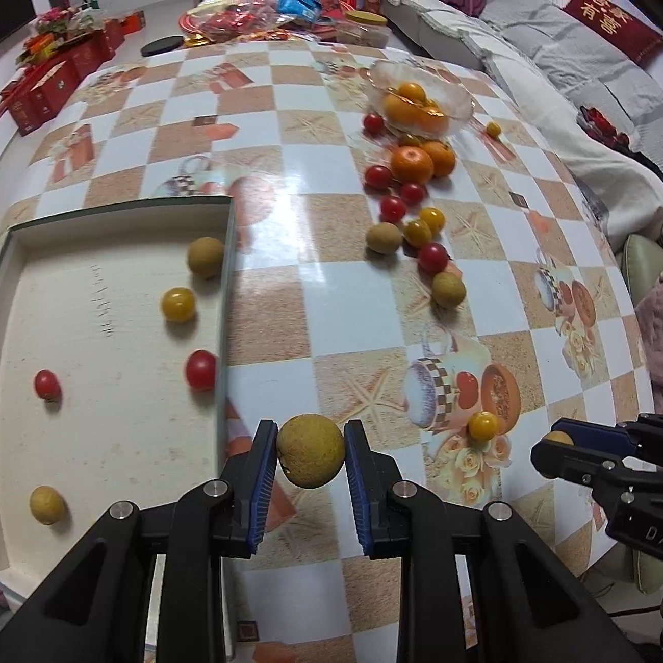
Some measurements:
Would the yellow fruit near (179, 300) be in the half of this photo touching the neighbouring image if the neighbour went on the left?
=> Yes
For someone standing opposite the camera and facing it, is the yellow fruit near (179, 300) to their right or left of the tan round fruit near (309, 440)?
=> Right
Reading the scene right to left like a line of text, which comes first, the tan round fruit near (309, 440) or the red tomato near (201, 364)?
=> The tan round fruit
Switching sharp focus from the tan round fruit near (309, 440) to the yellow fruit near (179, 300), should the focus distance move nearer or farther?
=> Farther
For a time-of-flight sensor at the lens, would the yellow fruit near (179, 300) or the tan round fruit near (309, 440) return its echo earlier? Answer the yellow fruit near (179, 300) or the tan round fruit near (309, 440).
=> The tan round fruit
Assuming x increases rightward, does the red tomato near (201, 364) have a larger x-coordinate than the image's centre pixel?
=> No
